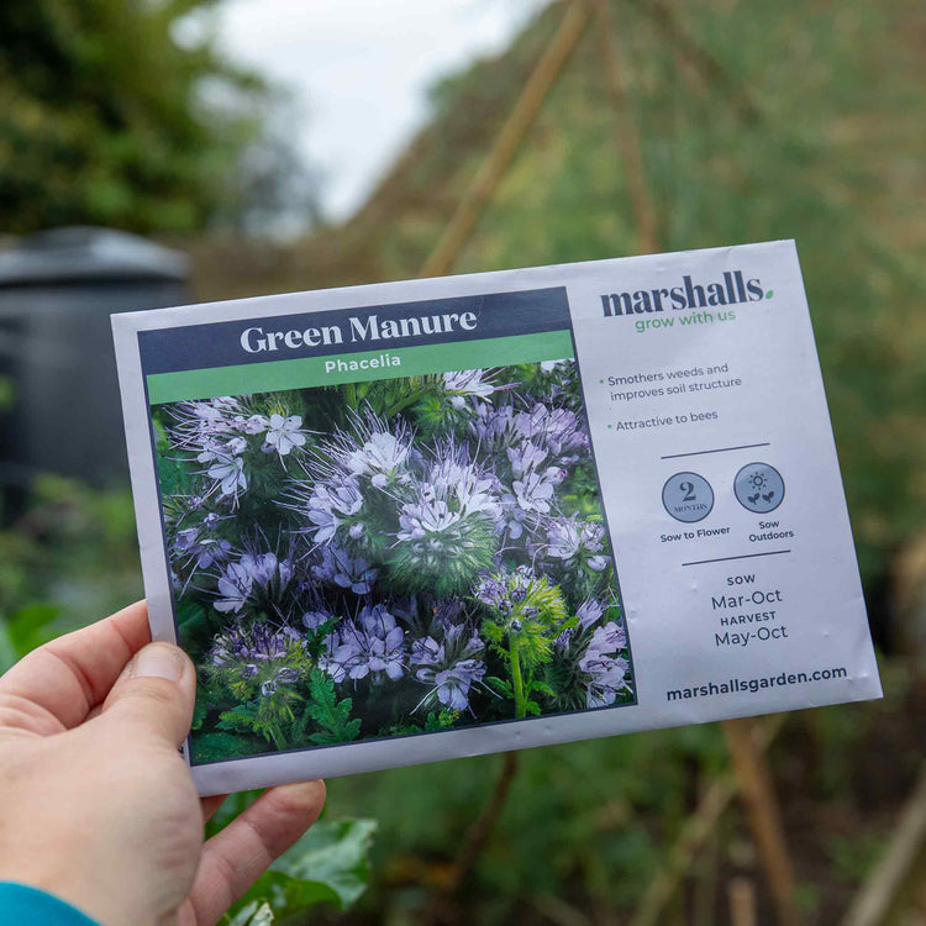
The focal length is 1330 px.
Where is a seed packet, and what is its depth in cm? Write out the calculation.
Location: (489, 514)
Endpoints: (143, 532), (841, 489)
Span in pixels = √((841 - 143)² + (532 - 489)²) = 699 px
Actual span ≈ 16.2 cm
Distance = focal length × actual span / span in pixels = 1330 × 16.2 / 699 = 30.8 cm
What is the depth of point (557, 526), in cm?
31.0
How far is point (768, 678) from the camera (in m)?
0.310
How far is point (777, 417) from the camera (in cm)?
31.7
